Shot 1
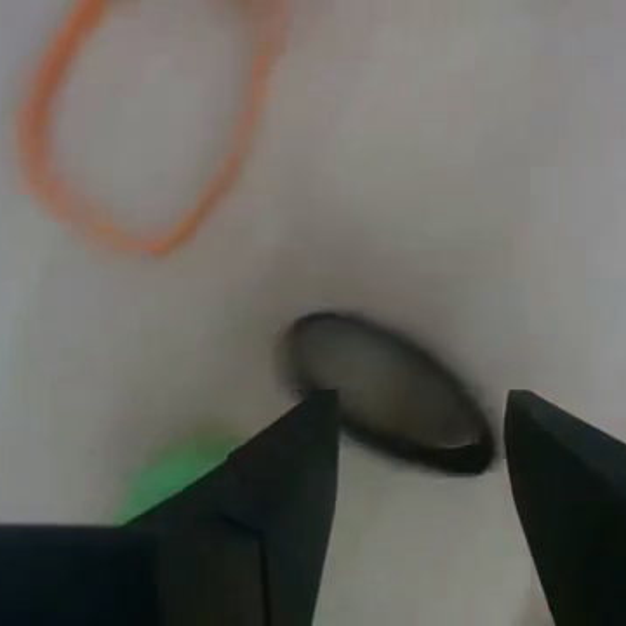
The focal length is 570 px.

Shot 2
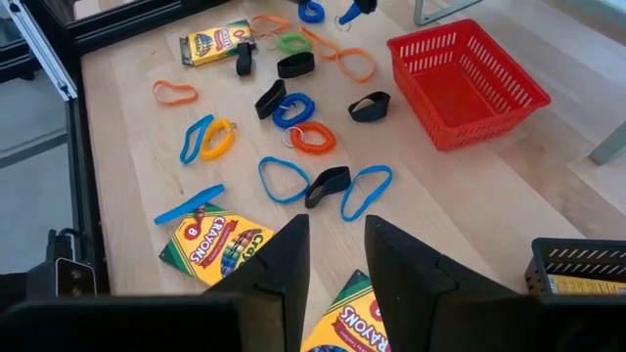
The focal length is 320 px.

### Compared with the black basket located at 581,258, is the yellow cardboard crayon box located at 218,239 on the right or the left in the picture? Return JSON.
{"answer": "left"}

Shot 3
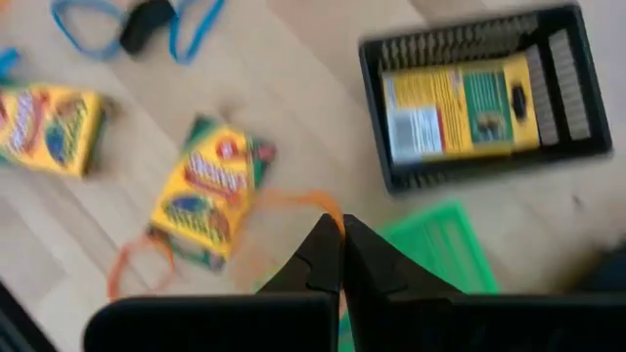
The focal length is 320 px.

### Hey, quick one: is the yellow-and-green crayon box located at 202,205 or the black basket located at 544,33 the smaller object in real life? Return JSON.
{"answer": "yellow-and-green crayon box"}

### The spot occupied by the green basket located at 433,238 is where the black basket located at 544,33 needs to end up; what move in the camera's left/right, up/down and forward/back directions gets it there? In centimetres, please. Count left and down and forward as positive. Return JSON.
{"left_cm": 7.1, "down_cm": 15.7, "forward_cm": 2.9}

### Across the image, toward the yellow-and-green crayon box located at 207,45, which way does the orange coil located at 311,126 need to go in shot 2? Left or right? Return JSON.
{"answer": "left"}

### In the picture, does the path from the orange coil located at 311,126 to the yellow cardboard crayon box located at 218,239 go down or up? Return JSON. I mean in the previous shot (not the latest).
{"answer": "down"}

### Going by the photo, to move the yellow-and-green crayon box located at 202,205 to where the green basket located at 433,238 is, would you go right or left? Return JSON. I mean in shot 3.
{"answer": "right"}

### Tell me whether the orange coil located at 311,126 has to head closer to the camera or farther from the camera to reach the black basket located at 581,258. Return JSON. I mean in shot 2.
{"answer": "closer"}

